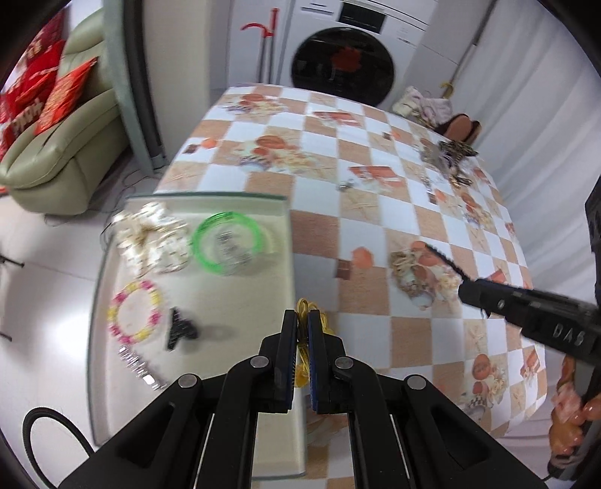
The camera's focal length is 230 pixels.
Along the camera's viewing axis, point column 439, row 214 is 36.1 cm out.
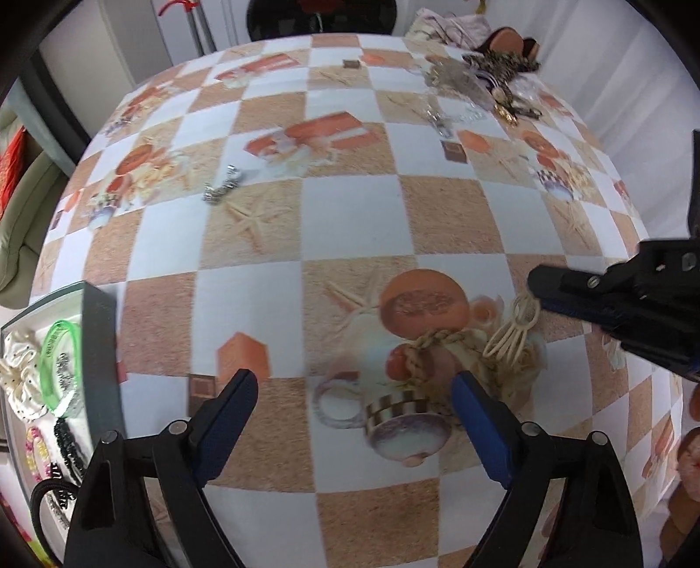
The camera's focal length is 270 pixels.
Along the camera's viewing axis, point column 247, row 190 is 16.5 cm out.
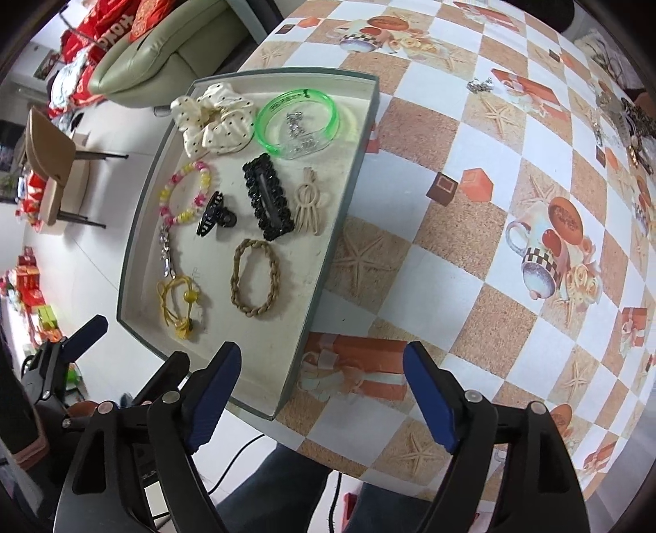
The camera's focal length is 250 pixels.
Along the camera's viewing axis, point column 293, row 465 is 31.8 cm out.
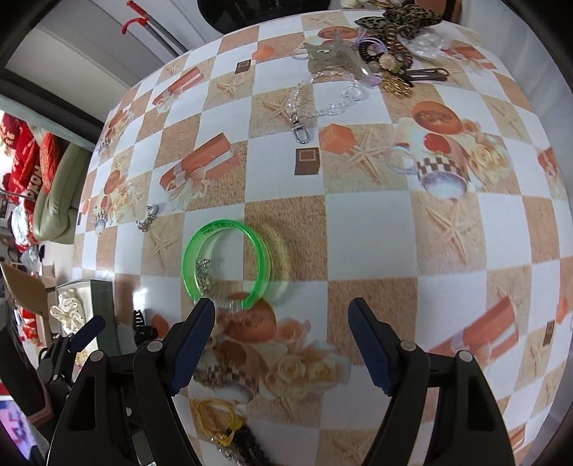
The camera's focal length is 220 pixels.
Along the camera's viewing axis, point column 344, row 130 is 16.4 cm out.
